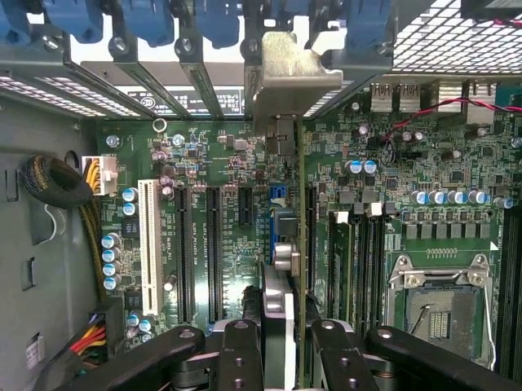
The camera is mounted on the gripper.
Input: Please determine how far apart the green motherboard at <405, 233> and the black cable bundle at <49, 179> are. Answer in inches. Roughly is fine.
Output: 8 in
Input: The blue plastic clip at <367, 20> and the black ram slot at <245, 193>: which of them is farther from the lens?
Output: the black ram slot
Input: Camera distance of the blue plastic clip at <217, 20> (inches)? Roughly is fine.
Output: 3 in
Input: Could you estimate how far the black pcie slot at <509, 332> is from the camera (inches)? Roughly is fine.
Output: 9 in
